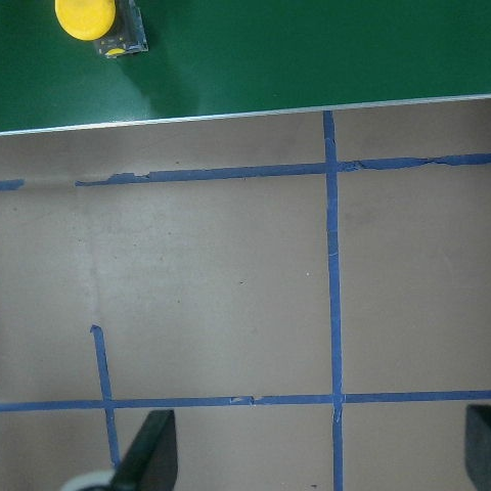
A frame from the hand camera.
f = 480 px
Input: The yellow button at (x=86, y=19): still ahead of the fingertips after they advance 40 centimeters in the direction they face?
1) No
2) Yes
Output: 1
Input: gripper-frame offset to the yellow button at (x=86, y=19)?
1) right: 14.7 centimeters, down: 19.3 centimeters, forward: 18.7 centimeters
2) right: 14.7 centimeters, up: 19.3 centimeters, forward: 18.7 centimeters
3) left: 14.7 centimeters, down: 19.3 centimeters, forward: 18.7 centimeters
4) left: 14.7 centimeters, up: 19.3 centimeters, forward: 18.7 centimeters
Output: 4
